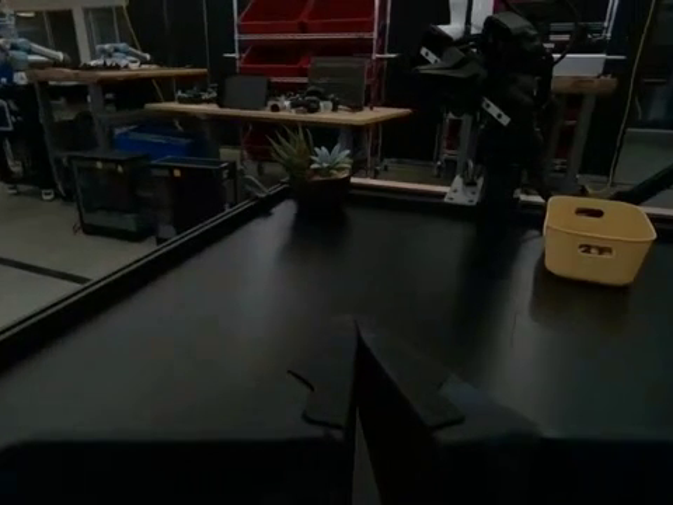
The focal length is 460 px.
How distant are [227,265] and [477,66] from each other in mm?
384

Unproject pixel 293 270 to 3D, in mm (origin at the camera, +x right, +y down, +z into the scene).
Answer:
(-52, 21, 537)

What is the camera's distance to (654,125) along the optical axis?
4.52m

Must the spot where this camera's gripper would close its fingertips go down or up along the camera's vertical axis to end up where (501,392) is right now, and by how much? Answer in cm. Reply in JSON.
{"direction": "down", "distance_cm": 8.6}

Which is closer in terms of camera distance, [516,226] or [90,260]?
[516,226]

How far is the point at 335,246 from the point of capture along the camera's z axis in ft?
2.00

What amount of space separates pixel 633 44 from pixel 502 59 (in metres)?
3.80

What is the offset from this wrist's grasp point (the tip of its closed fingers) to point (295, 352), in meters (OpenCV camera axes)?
(-0.040, 0.066, 0.279)

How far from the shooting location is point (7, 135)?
3318 mm

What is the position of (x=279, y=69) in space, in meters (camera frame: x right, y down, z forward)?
(-0.424, -1.350, 3.341)

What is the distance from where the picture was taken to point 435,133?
3591 millimetres

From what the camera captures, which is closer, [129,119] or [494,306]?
[494,306]

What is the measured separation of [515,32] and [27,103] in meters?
3.75

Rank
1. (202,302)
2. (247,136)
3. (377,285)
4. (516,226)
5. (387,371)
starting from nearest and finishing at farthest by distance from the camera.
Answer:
(387,371) < (202,302) < (377,285) < (516,226) < (247,136)

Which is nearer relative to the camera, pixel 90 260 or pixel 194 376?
pixel 194 376

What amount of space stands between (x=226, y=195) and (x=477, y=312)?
214.9cm

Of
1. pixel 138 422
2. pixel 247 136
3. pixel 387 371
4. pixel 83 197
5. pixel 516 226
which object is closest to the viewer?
pixel 387 371

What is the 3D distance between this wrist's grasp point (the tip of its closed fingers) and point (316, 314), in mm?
341

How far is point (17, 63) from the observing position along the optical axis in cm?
315.2

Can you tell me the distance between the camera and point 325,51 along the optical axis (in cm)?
336.1

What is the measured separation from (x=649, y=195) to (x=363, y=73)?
250.7 cm

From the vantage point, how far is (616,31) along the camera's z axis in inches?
137.98

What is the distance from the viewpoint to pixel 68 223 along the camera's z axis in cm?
298.3

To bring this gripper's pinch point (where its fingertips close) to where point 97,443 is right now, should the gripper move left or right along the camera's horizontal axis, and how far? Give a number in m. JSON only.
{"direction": "left", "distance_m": 0.022}

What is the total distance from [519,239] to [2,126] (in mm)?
3954

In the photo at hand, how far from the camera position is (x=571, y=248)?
1.682ft

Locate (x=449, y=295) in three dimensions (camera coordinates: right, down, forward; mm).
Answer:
(119, 46, 491)
